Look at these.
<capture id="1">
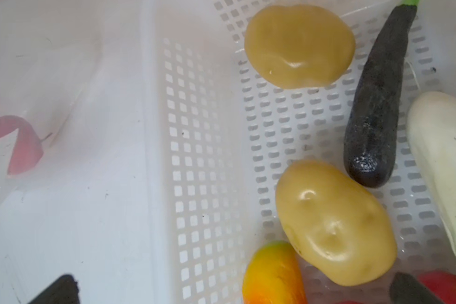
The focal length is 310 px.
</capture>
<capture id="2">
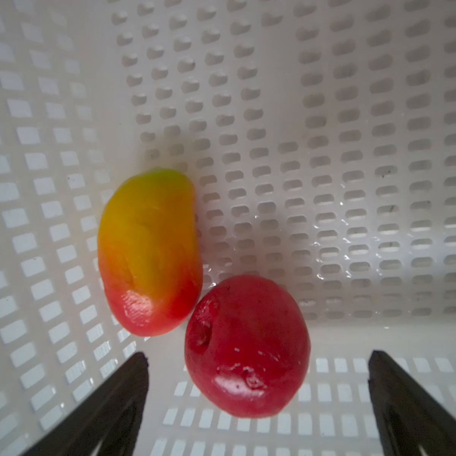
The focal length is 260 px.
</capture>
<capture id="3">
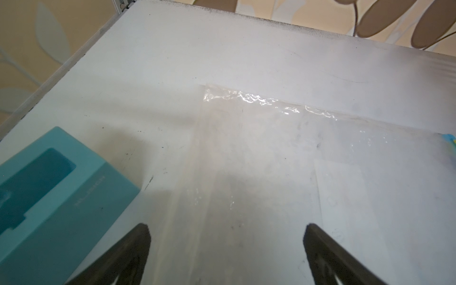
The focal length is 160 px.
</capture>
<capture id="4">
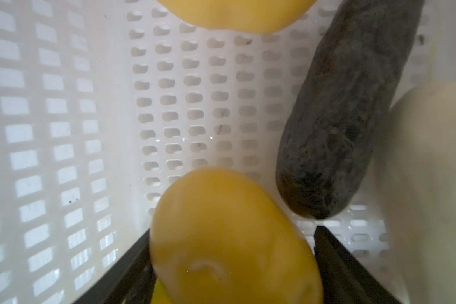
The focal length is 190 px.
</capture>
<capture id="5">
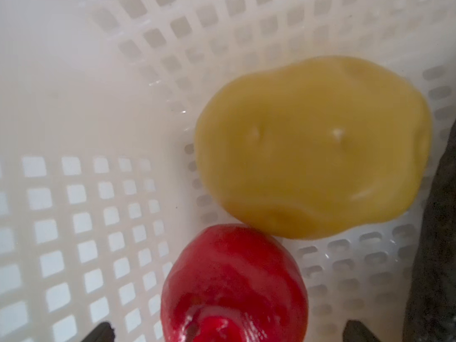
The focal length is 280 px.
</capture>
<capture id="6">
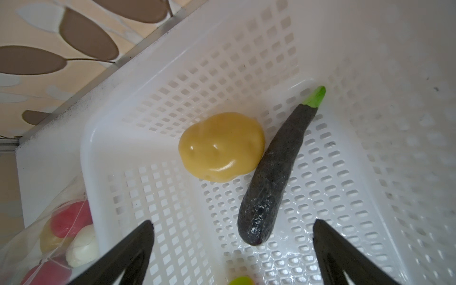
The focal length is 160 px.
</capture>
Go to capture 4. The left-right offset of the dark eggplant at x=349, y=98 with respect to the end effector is 4.4 centimetres to the right.
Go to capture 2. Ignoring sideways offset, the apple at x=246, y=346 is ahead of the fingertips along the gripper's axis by 1.3 centimetres.
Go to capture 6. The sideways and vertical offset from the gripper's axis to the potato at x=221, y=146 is 1.0 centimetres to the left and 1.3 centimetres up.
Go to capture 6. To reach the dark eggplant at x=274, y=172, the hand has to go right.
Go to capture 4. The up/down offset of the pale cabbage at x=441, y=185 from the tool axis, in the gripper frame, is 3.9 centimetres up.
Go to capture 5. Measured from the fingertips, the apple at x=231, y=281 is 1.7 centimetres away.
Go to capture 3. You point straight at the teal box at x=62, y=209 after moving 8.5 centimetres to the left and 2.1 centimetres up.
